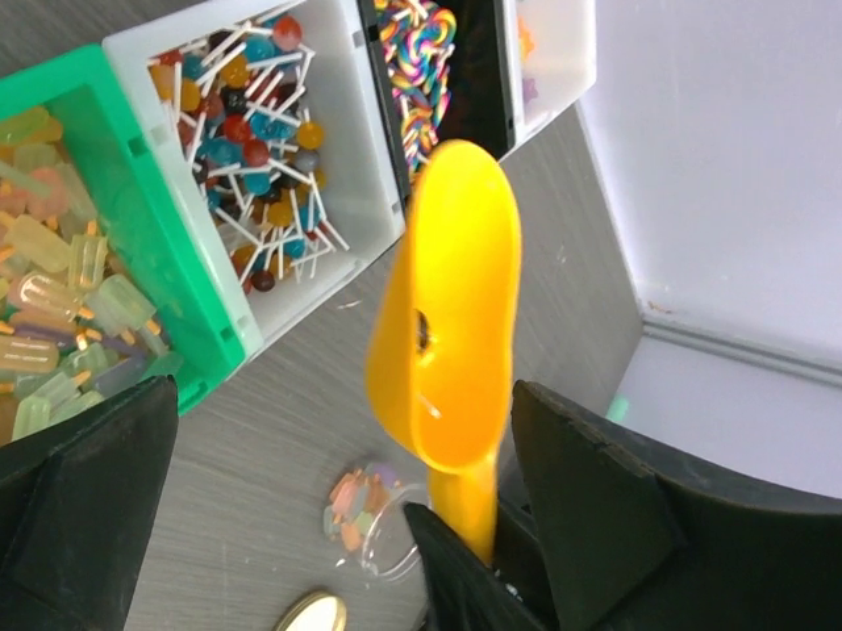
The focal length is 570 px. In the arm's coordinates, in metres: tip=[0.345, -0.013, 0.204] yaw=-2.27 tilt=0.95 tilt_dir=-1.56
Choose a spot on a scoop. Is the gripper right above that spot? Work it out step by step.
Scoop: pixel (440, 347)
Spot straight below the gripper: (77, 278)
Offset right in the image ≈ 0.075 m
Offset up in the image ≈ -0.015 m
Image right, in the arm's axes = (cos(yaw), sin(yaw)) = (cos(-2.27), sin(-2.27)) = (-0.644, -0.765)
Image up, in the arm's axes = (-sin(yaw), cos(yaw)) = (0.765, -0.644)
Move = offset right * image right + offset up * image up = 0.075 * (-0.644, -0.765) + (-0.015) * (0.765, -0.644) = (-0.060, -0.048) m
Goal = tip + move = (0.345, -0.013) + (-0.060, -0.048) = (0.285, -0.061) m
Distance to move = sqrt((-0.060)^2 + (-0.048)^2) = 0.077 m
Lined up (within 0.02 m)? 0.077 >= 0.02, so no
